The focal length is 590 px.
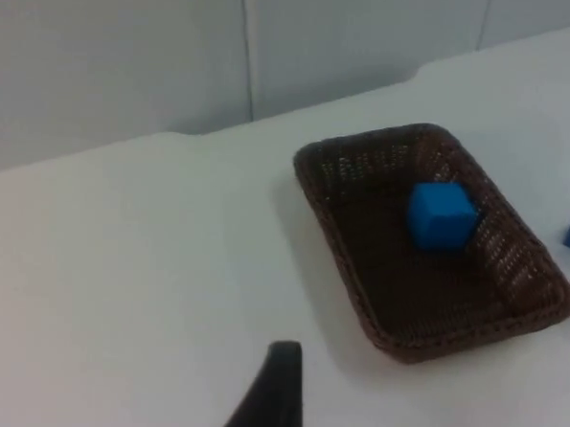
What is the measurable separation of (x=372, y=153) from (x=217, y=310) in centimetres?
26.0

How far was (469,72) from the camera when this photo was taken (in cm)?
92.3

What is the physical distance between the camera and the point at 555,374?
0.538 metres

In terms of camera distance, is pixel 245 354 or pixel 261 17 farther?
pixel 261 17

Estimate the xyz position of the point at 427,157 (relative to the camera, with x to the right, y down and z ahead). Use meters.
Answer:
(0.169, -0.067, 0.698)

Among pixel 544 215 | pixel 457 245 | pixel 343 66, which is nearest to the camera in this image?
pixel 457 245

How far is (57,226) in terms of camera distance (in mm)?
673

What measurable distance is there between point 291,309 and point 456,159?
252 millimetres

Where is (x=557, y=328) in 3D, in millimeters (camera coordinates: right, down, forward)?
(265, 113, 574)

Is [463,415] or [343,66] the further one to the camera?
[343,66]

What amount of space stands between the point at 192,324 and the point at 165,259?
92mm

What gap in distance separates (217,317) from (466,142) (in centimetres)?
42.5

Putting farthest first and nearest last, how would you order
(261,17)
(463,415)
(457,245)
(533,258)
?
(261,17) > (457,245) > (533,258) > (463,415)

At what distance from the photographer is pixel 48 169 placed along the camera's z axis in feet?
2.439

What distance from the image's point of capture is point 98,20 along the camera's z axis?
2.194ft

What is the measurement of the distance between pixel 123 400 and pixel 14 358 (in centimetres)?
11.6

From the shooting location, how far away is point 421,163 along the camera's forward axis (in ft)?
2.313

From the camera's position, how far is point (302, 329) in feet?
1.875

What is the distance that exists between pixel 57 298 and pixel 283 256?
0.772 ft

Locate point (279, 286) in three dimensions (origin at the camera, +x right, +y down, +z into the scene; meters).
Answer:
(-0.006, 0.077, 0.611)

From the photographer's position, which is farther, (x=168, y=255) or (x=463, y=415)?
(x=168, y=255)

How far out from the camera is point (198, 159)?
0.762 meters

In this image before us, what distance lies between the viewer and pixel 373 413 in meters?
0.510
